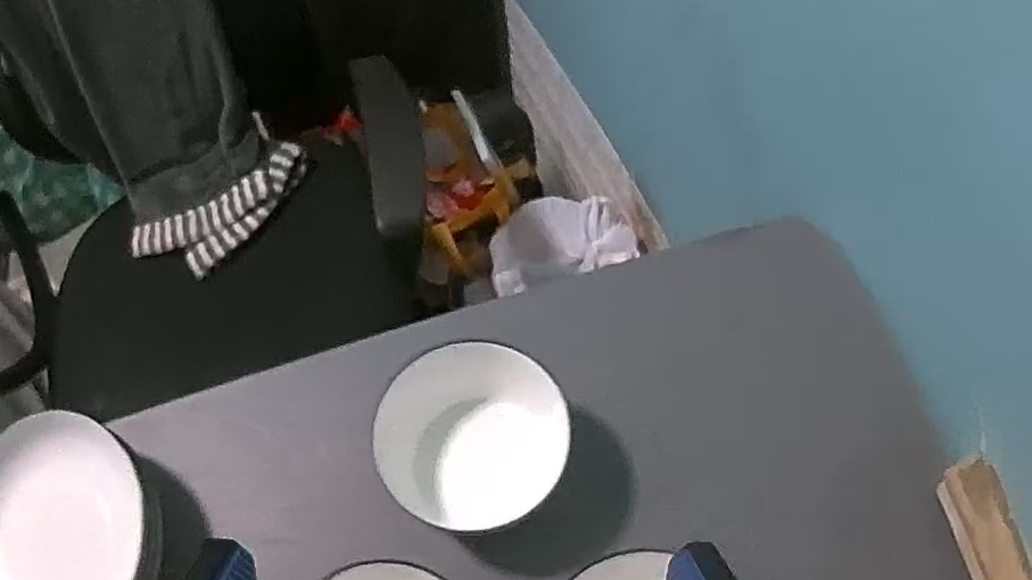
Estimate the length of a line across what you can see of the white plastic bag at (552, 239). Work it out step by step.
Actual size ≈ 17.4 cm
Opposite edges: (492, 257), (621, 219)
Size in the image = √((621 - 492)² + (257 - 219)²) = 134 px
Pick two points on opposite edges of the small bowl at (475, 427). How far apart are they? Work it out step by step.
Actual size ≈ 10.9 cm
Opposite edges: (472, 342), (472, 532)
Size in the image = 532 - 342 = 190 px
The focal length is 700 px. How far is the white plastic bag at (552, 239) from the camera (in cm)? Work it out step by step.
Distance = focal length · actual size / size in the image = 700 · 17.4 / 134 = 90.9 cm
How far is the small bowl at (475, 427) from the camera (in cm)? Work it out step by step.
Distance = focal length · actual size / size in the image = 700 · 10.9 / 190 = 40.2 cm
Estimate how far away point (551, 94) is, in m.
1.01
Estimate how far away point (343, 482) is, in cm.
42.6
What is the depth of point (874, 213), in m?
0.39
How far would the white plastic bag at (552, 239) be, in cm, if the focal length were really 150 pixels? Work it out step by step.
Distance = focal length · actual size / size in the image = 150 · 17.4 / 134 = 19.5 cm
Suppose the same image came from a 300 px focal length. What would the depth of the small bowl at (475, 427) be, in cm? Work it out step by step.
Distance = focal length · actual size / size in the image = 300 · 10.9 / 190 = 17.2 cm
